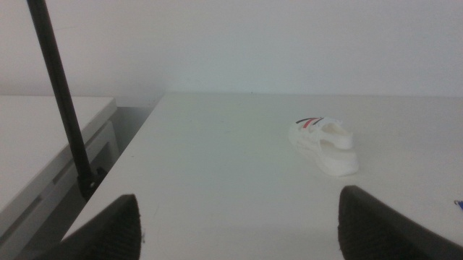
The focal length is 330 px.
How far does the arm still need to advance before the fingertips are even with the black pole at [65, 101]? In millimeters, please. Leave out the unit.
315

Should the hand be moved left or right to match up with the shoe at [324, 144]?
right

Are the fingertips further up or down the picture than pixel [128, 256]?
up

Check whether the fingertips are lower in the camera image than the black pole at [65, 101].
yes

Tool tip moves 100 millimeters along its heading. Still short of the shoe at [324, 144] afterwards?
yes

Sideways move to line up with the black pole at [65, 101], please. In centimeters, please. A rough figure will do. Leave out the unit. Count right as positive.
-22

